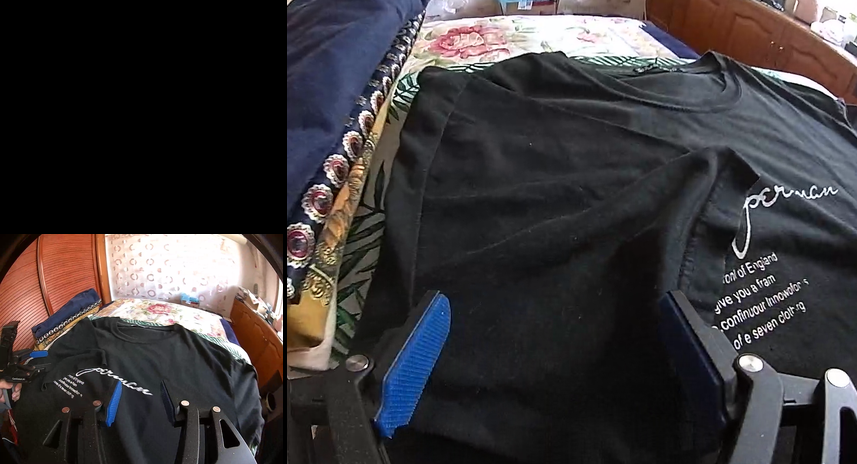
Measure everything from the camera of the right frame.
- Is the camera more than 4.1 inches away from the black T-shirt at <589, 184>? Return a boolean.
- true
- Of the two, the spot at <641, 111> and the bed at <508, 33>, which is closest to the camera?
- the spot at <641, 111>
- From where the camera stands, is the spot at <767, 154> or the spot at <602, 154> closer?
- the spot at <602, 154>
